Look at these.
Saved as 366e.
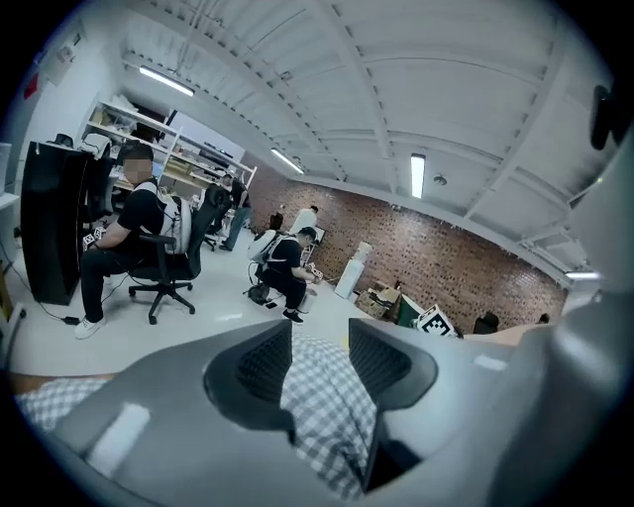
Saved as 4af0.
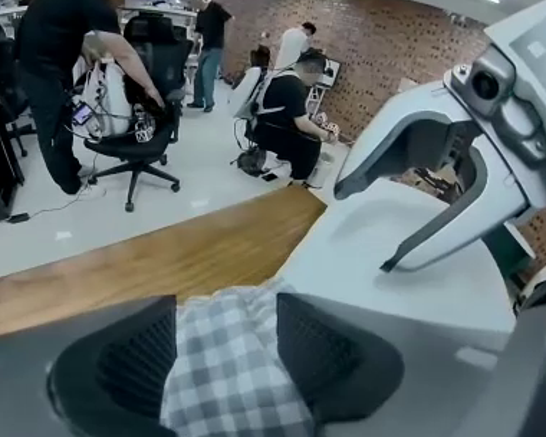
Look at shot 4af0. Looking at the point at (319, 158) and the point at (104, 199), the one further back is the point at (319, 158).
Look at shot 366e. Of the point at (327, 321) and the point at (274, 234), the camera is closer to the point at (274, 234).
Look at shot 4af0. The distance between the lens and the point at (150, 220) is 3.7ft.
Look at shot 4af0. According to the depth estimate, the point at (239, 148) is 6.9ft from the camera.
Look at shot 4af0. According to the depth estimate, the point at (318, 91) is 10.3ft from the camera.
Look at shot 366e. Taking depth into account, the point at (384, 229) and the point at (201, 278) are 11.3ft apart.
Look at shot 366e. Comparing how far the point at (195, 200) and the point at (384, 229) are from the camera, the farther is the point at (384, 229).
